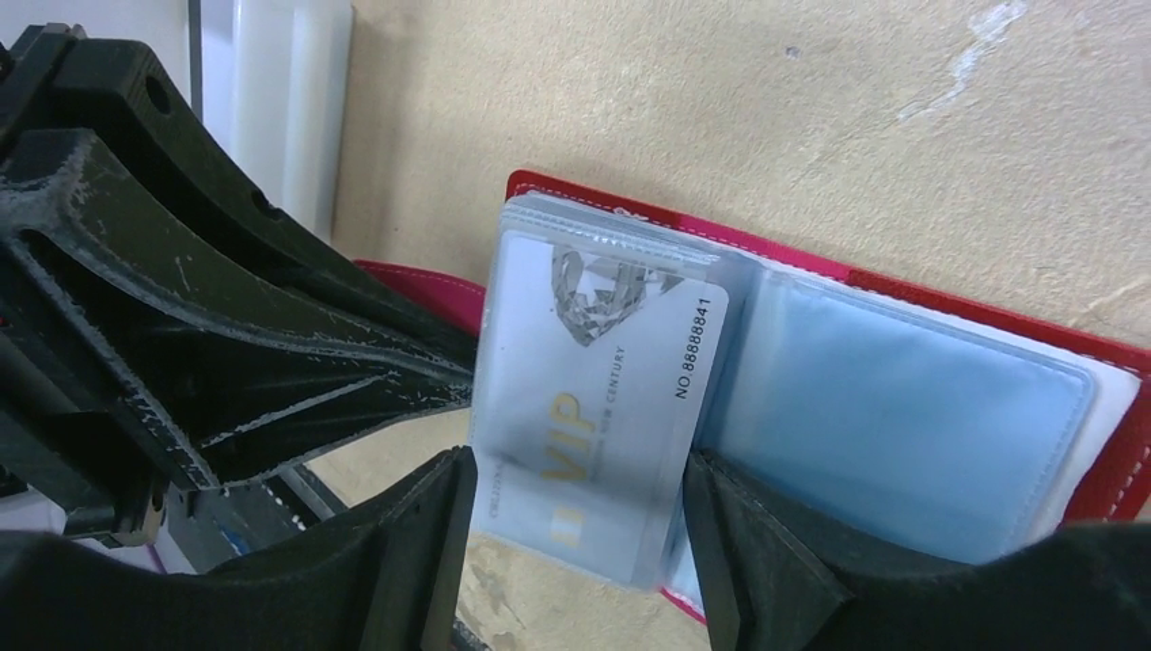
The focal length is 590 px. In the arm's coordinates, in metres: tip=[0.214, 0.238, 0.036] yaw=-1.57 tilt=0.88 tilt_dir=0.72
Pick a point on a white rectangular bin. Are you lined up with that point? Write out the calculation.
White rectangular bin: pixel (278, 95)
Going straight down, the gripper lands at: (589, 471)
Gap right in the picture: about -0.112 m
Gap up in the picture: about 0.107 m
Picture right, in the arm's axes = (cos(yaw), sin(yaw)) = (cos(-1.57), sin(-1.57)) = (0.001, -1.000)
Picture up, in the arm's axes = (-sin(yaw), cos(yaw)) = (1.000, 0.001)
Move = gap right * picture right + gap up * picture up = -0.112 * (0.001, -1.000) + 0.107 * (1.000, 0.001) = (0.107, 0.112) m
Target = tip + move = (0.214, 0.238) + (0.107, 0.112) = (0.321, 0.350) m
Distance to move = sqrt(0.107^2 + 0.112^2) = 0.155 m
Lined up (within 0.02 m)? 0.155 >= 0.02, so no
